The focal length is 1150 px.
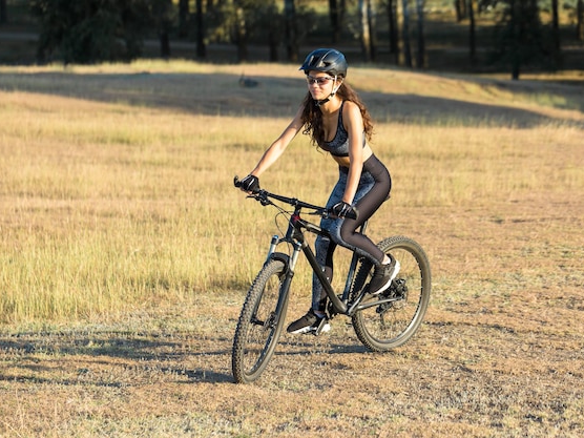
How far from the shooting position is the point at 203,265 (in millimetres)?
10849

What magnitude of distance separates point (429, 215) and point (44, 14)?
43062 millimetres

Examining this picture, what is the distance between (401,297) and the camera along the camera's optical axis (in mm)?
7850

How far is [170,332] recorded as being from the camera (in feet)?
28.1

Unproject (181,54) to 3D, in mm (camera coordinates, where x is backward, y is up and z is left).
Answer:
(-67789, 9746, 6549)

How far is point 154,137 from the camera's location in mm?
25161

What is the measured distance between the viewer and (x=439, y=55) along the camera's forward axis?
6822cm

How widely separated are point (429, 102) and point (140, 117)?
43.5 ft

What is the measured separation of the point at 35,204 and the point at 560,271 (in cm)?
815

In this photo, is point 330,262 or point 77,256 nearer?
point 330,262

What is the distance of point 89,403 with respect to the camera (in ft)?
21.6

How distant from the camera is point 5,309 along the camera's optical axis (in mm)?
9523

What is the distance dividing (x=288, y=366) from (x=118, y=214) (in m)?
8.41

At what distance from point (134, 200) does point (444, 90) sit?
98.1ft

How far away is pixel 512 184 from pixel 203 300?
10042mm

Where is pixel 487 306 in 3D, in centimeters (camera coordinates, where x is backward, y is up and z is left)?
(-945, -72, -161)

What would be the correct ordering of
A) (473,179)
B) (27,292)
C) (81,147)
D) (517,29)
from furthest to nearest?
1. (517,29)
2. (81,147)
3. (473,179)
4. (27,292)

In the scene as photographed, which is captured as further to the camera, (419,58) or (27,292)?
(419,58)

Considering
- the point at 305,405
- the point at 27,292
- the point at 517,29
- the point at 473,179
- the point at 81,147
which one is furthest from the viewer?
the point at 517,29

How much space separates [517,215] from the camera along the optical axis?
1545 cm

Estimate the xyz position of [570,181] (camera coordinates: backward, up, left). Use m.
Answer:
(-19.11, 0.63, -4.64)

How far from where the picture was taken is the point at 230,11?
189 ft
